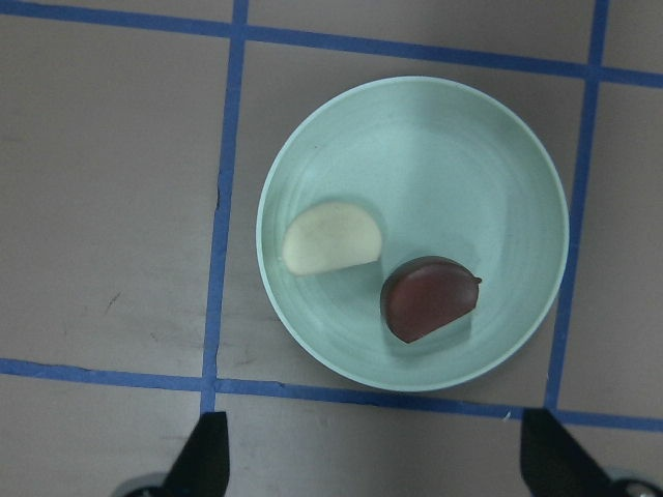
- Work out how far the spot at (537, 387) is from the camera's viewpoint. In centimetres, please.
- 34.1 centimetres.
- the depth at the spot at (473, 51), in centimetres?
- 32.2 centimetres.
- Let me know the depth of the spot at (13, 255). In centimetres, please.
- 32.5 centimetres.
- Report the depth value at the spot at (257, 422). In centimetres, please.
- 33.8 centimetres.
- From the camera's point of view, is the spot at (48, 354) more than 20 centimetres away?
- Yes.
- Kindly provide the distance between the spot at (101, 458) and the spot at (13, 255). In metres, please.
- 0.153 metres.
